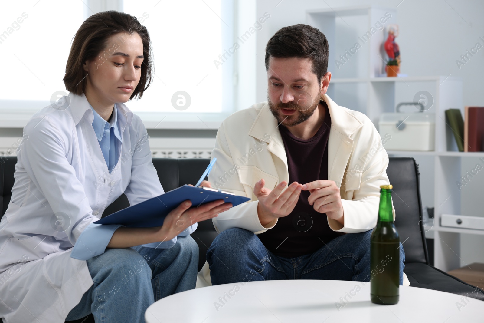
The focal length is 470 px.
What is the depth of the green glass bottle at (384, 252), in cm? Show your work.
Edges: (384, 184), (384, 304)
Real size ≈ 25.6 cm
Size in pixels = 304 - 184 = 120 px
Depth = focal length × real size / size in pixels = 470 × 25.6 / 120 = 100.3 cm
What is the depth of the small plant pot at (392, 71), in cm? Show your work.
Edges: (385, 70), (399, 71)
Real size ≈ 8.0 cm
Size in pixels = √((399 - 385)² + (71 - 70)²) = 14 px
Depth = focal length × real size / size in pixels = 470 × 8.0 / 14 = 268.6 cm
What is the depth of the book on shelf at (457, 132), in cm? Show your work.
Edges: (450, 108), (463, 150)
Real size ≈ 24.2 cm
Size in pixels = √((463 - 450)² + (150 - 108)²) = 44 px
Depth = focal length × real size / size in pixels = 470 × 24.2 / 44 = 258.5 cm
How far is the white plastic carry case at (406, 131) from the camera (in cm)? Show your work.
Edges: (378, 130), (434, 130)
Real size ≈ 31.5 cm
Size in pixels = 434 - 378 = 56 px
Depth = focal length × real size / size in pixels = 470 × 31.5 / 56 = 264.4 cm
